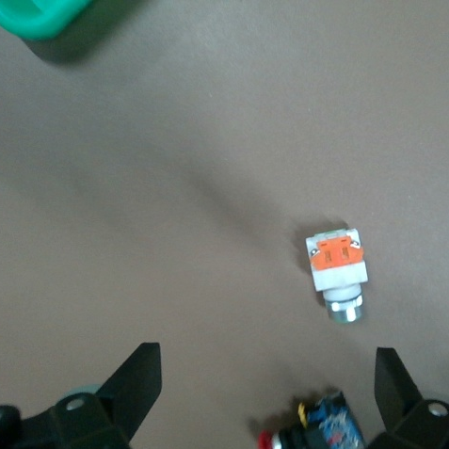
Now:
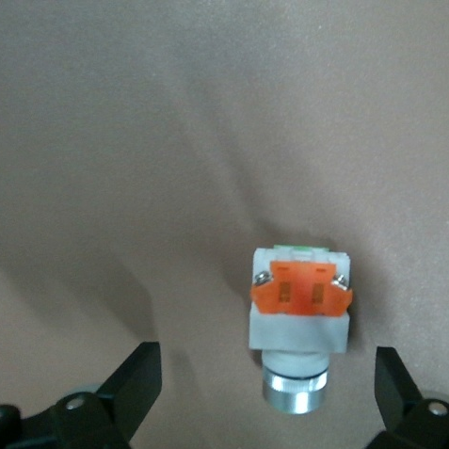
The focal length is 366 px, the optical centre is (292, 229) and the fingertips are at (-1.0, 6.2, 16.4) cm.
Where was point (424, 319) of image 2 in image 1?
[411, 255]
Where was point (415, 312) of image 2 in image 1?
[404, 252]
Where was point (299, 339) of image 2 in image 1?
[341, 279]
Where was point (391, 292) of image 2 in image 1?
[387, 244]
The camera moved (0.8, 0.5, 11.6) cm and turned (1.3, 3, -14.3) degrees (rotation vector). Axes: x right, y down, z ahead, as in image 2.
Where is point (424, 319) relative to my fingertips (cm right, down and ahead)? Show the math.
Same point in image 1: (411, 255)
Lens distortion: small
Without the rotation = (411, 255) rotated by (-1.3, -3, 14.3) degrees = (380, 289)
Disparity in x = 380 - 424 = -44 px
Pixels from centre = 380 - 292 = 88 px
Depth = (focal length * move right - pixels from centre * move ahead) / disparity = (366 * 0.8 - 88 * 11.6) / (-44) = (292.8 - 1020.8) / (-44) = -728 / (-44) = 16.5 cm
Right of the camera = (x - centre x) * depth / focal length = (424 - 292) * 16.5 / 366 = 6.0 cm
Down from the camera = (y - centre y) * depth / focal length = (319 - 229) * 16.5 / 366 = 4.1 cm
Offset = (right, down, depth) - fingertips = (6.0, 4.1, 16.5) - (-1.0, 6.2, 16.4) = (7.0, -2.1, 0.1) cm
Is that point where the fingertips would close? no
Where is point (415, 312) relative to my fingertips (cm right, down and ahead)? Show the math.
Same point in image 1: (404, 252)
Lens distortion: small
Without the rotation = (404, 252) rotated by (-1.3, -3, 14.3) degrees = (374, 284)
Disparity in x = 374 - 415 = -41 px
Pixels from centre = 374 - 292 = 82 px
Depth = (focal length * move right - pixels from centre * move ahead) / disparity = (366 * 0.8 - 82 * 11.6) / (-41) = (292.8 - 951.2) / (-41) = -658.4 / (-41) = 16.1 cm
Right of the camera = (x - centre x) * depth / focal length = (415 - 292) * 16.1 / 366 = 5.4 cm
Down from the camera = (y - centre y) * depth / focal length = (312 - 229) * 16.1 / 366 = 3.7 cm
Offset = (right, down, depth) - fingertips = (5.4, 3.7, 16.1) - (-1.0, 6.2, 16.4) = (6.4, -2.5, -0.3) cm
Is that point where the fingertips would close? no
